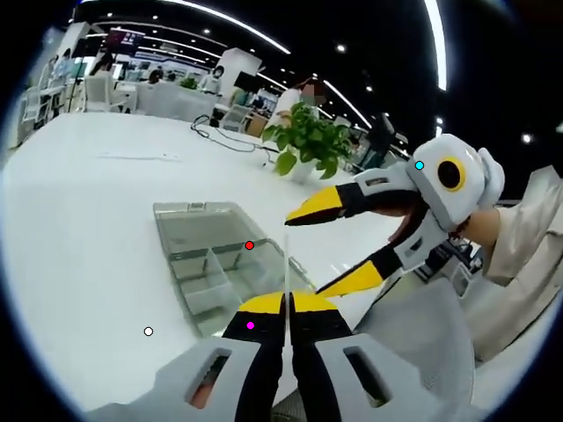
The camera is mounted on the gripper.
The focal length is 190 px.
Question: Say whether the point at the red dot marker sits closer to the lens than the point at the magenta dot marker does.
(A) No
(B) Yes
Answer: A

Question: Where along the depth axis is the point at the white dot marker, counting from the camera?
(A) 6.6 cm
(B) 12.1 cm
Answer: B

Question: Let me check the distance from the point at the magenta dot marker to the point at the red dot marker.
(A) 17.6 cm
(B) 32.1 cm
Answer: A

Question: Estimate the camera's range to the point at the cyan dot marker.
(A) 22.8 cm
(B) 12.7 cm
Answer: B

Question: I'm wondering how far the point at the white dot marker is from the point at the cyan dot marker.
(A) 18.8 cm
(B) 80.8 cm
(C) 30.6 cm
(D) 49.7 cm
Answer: C

